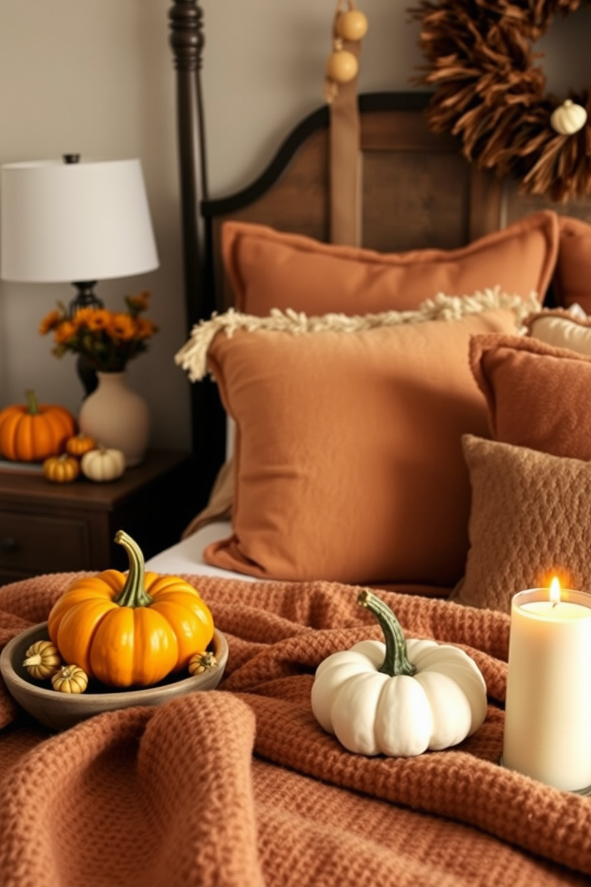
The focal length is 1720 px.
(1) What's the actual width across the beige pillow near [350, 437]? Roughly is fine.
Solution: That'd be about 45 centimetres.
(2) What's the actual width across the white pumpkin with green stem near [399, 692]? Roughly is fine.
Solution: That'd be about 18 centimetres.
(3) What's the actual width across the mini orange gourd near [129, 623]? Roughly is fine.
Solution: That'd be about 17 centimetres.
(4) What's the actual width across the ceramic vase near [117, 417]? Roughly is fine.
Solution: That'd be about 12 centimetres.
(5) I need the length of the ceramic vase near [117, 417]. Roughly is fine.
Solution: Estimated 18 centimetres.
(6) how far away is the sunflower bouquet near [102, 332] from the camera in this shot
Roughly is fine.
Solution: That's 307 centimetres.
